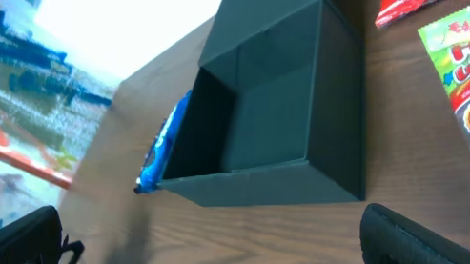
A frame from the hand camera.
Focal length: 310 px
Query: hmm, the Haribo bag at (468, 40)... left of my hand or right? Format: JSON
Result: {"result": "right"}
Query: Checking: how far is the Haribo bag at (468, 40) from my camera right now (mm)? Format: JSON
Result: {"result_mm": 238}
